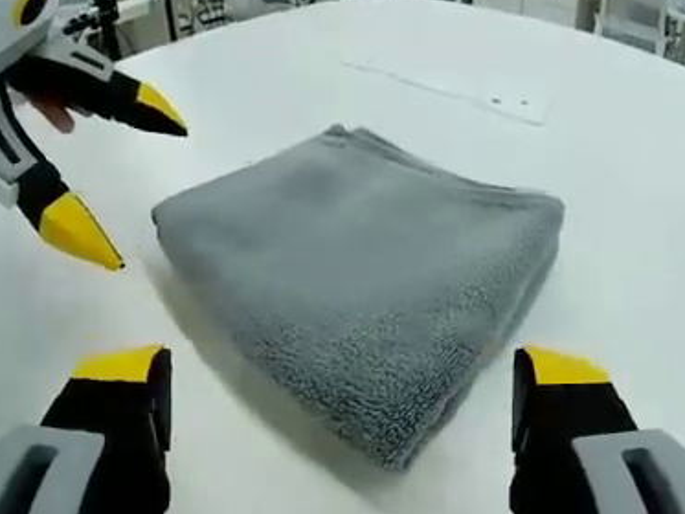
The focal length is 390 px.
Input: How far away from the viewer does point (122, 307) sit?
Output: Approximately 8.4 in.
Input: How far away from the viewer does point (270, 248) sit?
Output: Approximately 7.5 in.
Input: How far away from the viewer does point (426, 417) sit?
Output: Approximately 5.3 in.
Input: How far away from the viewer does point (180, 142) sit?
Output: Approximately 14.1 in.
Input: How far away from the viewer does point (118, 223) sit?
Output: Approximately 10.7 in.
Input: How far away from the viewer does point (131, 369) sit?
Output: Approximately 3.6 in.
